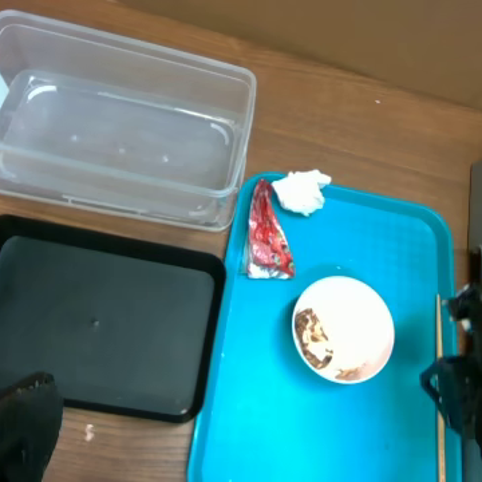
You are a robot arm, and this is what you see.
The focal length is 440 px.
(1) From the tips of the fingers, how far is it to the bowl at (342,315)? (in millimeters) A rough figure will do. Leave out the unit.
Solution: 441
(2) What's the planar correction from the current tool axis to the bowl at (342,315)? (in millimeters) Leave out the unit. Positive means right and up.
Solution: (86, -237)
